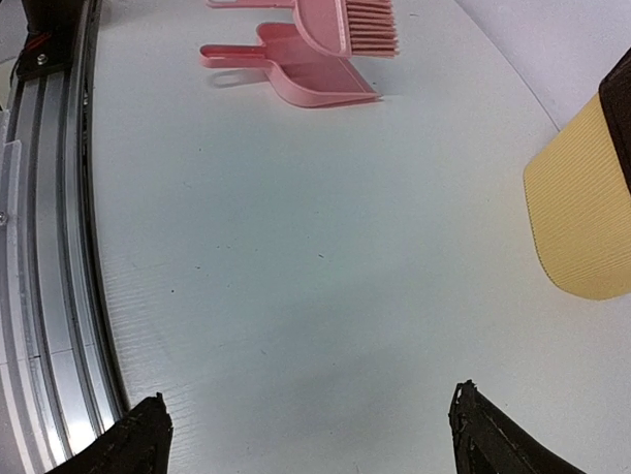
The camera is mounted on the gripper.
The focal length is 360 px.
What's the depth of the surface at 126,126 in this frame, in mm? Leave out the unit.
Answer: 304
What is the range offset of the surface at 522,170 behind the surface at 416,288, in mm? Leave out the unit.
Answer: 120
Checking: how far is the surface at 398,304 from my camera right now, in mm? Leave out the unit.
Answer: 302
Measure the surface at 63,62 to the surface at 522,170, straight line. Report lengths in mm. Leave out the unit.
Answer: 596
If I drew a straight line from the surface at 272,230 to the surface at 416,288, how long would it be, in mm? Leave out the unit.
Answer: 140
